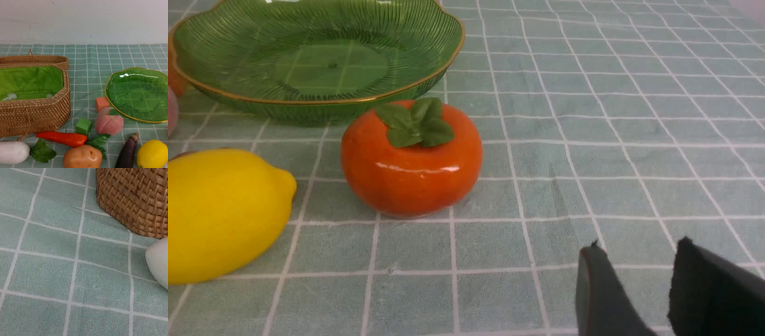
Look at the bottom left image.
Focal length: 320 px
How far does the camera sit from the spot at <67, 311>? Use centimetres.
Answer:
22.6
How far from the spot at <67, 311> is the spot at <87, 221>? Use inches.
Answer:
4.1
